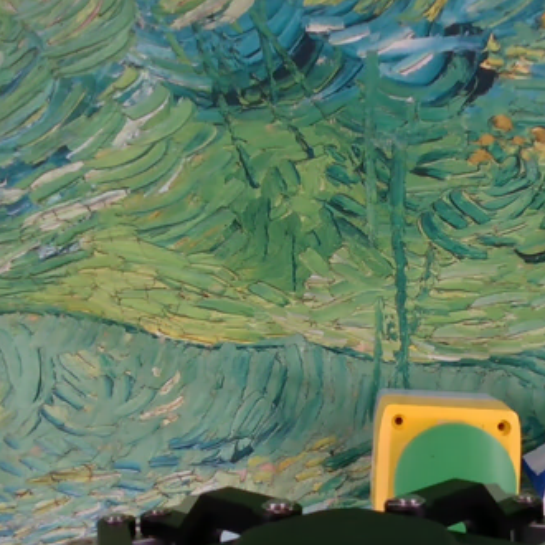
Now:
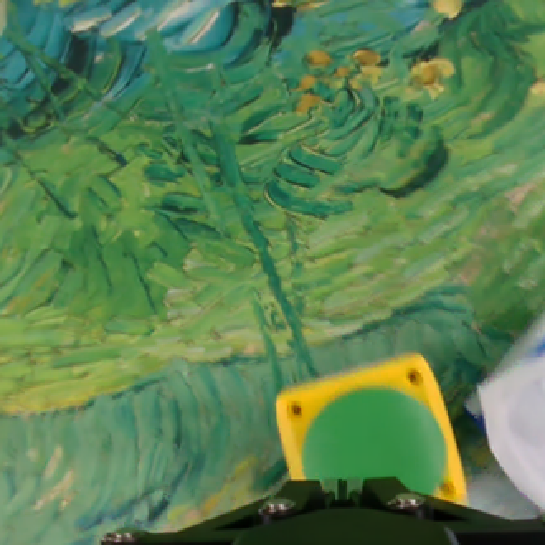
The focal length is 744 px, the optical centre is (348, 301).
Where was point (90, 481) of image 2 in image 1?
[194, 409]
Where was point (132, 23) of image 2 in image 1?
[358, 41]
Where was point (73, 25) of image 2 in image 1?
[308, 25]
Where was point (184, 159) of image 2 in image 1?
[361, 169]
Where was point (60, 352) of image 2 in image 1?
[206, 295]
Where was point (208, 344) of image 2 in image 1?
[328, 331]
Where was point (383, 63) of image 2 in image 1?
out of view
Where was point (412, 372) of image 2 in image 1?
[503, 422]
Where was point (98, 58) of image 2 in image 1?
[320, 61]
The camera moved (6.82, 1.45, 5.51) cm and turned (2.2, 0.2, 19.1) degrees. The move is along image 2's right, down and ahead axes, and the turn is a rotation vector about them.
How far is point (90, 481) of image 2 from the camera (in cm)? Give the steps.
Match in image 1: (194, 409)
Lens distortion: small
Corrected for the turn = (194, 409) rotated by (-2.2, -0.2, -19.1) degrees = (239, 483)
Shift in x = 239 - 90 = 149 px
Pixels from centre = 239 - 348 = -109 px
Depth = (focal length * move right - pixels from centre * move ahead) / shift = (744 * 6.82 - (-109) * 5.51) / 149 = (5074.08 - (-600.59)) / 149 = 5674.67 / 149 = 38.1 cm
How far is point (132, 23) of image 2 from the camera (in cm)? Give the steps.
Match in image 1: (358, 41)
Lens distortion: small
Corrected for the turn = (358, 41) rotated by (-2.2, -0.2, -19.1) degrees = (275, 83)
Shift in x = 275 - 132 = 143 px
Pixels from centre = 275 - 348 = -73 px
Depth = (focal length * move right - pixels from centre * move ahead) / shift = (744 * 6.82 - (-73) * 5.51) / 143 = (5074.08 - (-402.23)) / 143 = 5476.31 / 143 = 38.3 cm
